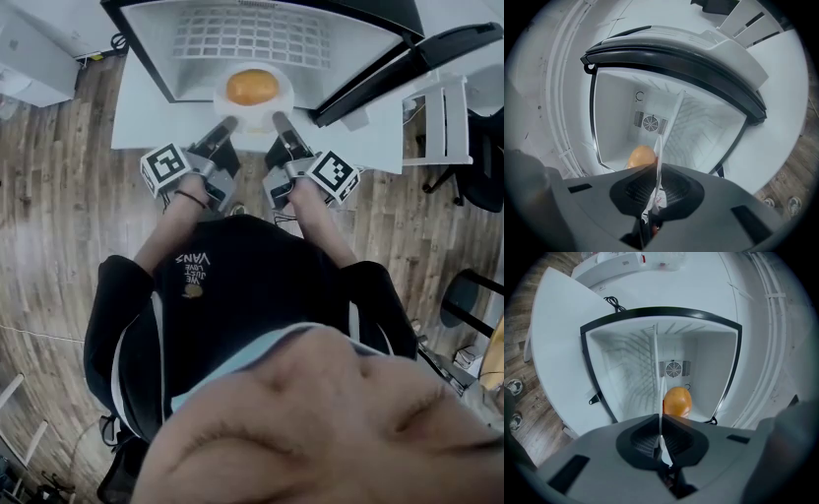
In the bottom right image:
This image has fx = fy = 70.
Between pixel (652,376) and the food @ (677,402), the one lying at greater depth is pixel (652,376).
Between pixel (729,374) and pixel (652,320), the greater distance from the camera belongs to pixel (729,374).
Of pixel (667,402) and pixel (630,388), the one sitting further away is pixel (630,388).
Pixel (683,373) is at a depth of 16 in.
The range from the camera to pixel (606,360) is 8 in.
